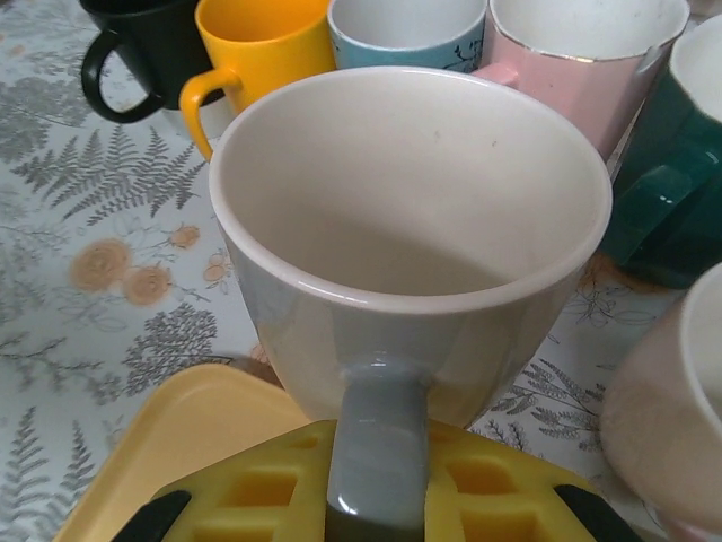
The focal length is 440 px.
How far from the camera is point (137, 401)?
234 millimetres

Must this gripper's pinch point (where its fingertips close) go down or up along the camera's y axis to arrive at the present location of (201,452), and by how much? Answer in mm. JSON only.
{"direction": "down", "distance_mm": 53}

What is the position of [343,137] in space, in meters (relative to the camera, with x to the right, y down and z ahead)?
(-0.005, -0.035, 0.115)

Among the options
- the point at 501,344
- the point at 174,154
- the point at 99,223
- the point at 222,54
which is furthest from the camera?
the point at 174,154

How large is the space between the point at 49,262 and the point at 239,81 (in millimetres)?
177

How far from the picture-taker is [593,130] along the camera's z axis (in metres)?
0.205

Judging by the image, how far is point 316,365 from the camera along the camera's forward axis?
0.271 feet

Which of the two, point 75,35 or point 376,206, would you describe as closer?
point 376,206

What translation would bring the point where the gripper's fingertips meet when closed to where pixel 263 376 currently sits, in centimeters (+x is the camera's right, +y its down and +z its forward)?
(-5.5, 2.1, 14.2)

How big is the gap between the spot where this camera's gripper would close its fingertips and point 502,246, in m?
0.060

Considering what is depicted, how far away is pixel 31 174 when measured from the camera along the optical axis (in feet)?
1.098

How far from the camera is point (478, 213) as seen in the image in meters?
0.121

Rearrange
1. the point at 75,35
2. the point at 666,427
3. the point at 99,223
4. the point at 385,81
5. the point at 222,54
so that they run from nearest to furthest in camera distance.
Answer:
1. the point at 385,81
2. the point at 666,427
3. the point at 222,54
4. the point at 99,223
5. the point at 75,35

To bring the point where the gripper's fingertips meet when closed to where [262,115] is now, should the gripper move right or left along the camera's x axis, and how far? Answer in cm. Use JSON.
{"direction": "left", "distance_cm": 2.5}

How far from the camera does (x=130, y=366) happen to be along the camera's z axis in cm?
24.5

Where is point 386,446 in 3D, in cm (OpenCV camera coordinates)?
(0.3, 2.5, 6.3)

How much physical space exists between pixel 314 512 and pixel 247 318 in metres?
0.205

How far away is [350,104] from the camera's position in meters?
0.112

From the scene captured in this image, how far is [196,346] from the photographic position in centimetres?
24.8

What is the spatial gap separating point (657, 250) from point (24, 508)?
0.330 m

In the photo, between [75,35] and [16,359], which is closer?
[16,359]

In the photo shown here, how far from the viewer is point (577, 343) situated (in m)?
0.230

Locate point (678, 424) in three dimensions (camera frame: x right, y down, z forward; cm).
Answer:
(9.2, 4.5, 12.8)

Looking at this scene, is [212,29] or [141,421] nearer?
[141,421]

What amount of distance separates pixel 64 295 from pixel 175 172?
0.112 m

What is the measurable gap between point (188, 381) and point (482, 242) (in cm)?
17.3
